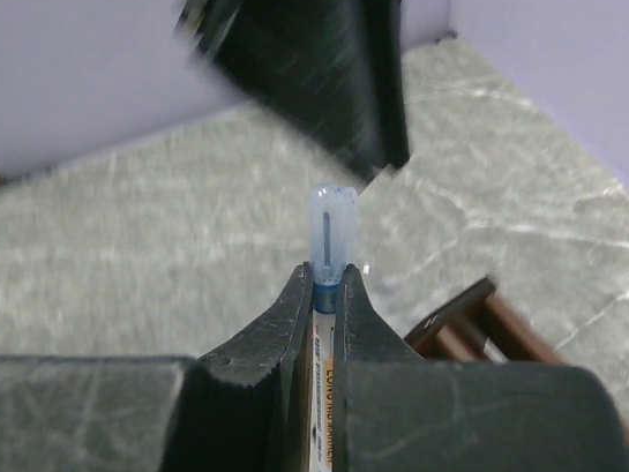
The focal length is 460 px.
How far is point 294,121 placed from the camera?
0.184 metres

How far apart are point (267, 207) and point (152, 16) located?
0.968 feet

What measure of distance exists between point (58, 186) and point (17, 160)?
115 mm

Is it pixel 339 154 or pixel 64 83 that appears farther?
pixel 64 83

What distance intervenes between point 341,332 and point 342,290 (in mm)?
29

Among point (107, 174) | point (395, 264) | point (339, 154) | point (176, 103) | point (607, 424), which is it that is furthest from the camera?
point (176, 103)

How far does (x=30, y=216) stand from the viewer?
587 mm

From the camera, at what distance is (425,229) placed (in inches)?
17.77

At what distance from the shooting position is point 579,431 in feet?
0.097

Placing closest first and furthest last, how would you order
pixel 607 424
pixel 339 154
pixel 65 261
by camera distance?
pixel 607 424 → pixel 339 154 → pixel 65 261

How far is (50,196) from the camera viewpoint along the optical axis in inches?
23.82

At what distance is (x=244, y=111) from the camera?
0.637 m

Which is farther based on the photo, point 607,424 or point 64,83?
point 64,83

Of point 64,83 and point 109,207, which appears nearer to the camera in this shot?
point 109,207

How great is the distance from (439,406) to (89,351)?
0.479 metres

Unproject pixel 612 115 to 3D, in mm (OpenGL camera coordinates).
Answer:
(297, 120, -428)

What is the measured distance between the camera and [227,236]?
50.0cm

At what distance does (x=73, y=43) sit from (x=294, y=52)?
0.529 metres

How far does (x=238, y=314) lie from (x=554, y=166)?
14.22 inches

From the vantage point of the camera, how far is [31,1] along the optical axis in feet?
1.750

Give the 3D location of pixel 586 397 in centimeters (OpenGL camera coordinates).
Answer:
(1.9, -1.1, -3.1)

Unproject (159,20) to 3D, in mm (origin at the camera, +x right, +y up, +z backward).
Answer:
(-197, 276, -581)

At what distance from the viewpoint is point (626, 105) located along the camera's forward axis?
406 millimetres
